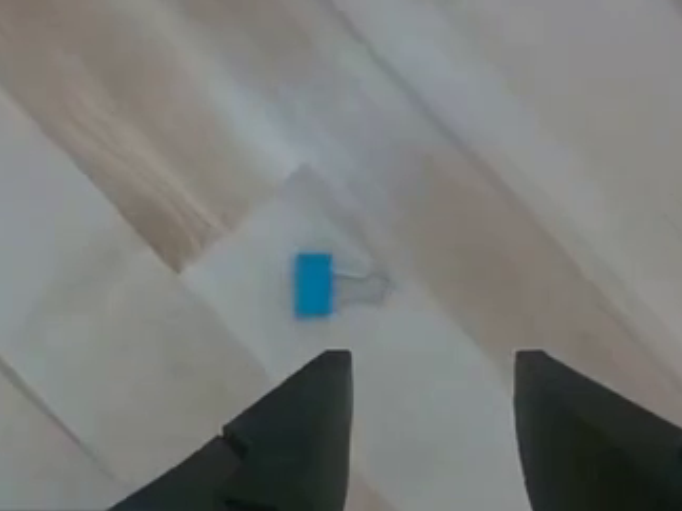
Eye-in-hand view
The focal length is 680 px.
Q1. How far away does the small blue binder clip at [314, 287] sit from the point where this was shot? Reply in plain English.
A1. The small blue binder clip at [314, 287] has a depth from the camera of 6.9 inches.

Q2. I want to know how far the point at [312, 366] is from the camera. Reply in plain English.
A2. From the viewpoint of this photo, the point at [312, 366] is 3.9 inches away.

Q3. Tell me the distance between the camera and the point at [670, 85]. Reply in plain English.
A3. From the lens, the point at [670, 85] is about 7.5 inches away.

Q4. What is the depth value of the point at [672, 266]? Reply in plain English.
A4. The camera sees the point at [672, 266] at a depth of 7.3 inches.

Q5. Need depth of the point at [590, 240] from the camera. Reply in plain English.
A5. From the lens, the point at [590, 240] is about 7.3 inches away.

Q6. how far apart the small blue binder clip at [314, 287] and the point at [112, 223]
Reply in plain English.
A6. Going straight from the small blue binder clip at [314, 287] to the point at [112, 223] covers 2.1 inches.

Q7. Could you tell me how far apart the point at [394, 213] and the point at [590, 240] really are? Reply in plain English.
A7. The distance of the point at [394, 213] from the point at [590, 240] is about 2.2 inches.

